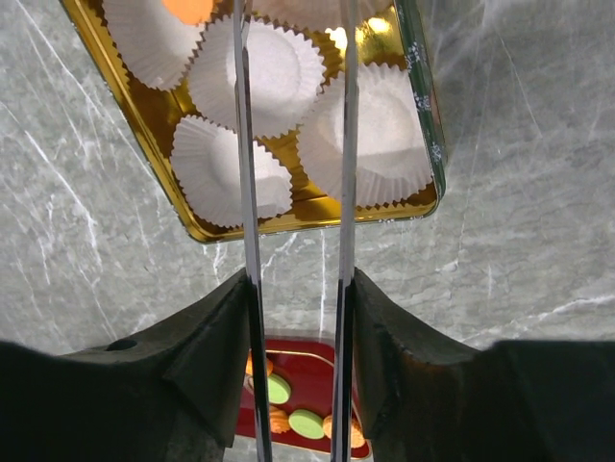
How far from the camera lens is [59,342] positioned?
1.888 feet

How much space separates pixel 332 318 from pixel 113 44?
25.7cm

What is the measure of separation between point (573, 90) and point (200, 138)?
21.2 centimetres

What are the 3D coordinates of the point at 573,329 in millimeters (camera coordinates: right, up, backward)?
(179, -70, -259)

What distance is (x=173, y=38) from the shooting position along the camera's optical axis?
0.715 feet

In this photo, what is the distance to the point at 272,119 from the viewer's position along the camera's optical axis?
0.220m

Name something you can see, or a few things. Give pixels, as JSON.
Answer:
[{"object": "orange cookie", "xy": [187, 8]}]

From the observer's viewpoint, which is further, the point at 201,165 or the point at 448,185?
the point at 201,165

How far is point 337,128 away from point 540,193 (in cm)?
12.5

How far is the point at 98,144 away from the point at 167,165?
119 millimetres

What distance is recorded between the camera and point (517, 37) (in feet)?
0.602

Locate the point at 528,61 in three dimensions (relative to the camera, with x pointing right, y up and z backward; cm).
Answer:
(10.7, 8.4, -18.7)

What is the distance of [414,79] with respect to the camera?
0.164 metres

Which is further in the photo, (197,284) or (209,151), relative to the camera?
(197,284)

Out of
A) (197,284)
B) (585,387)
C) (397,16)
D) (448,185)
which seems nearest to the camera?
(585,387)

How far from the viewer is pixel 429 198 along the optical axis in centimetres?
19.8

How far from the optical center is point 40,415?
41 mm

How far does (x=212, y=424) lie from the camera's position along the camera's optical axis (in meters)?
0.091
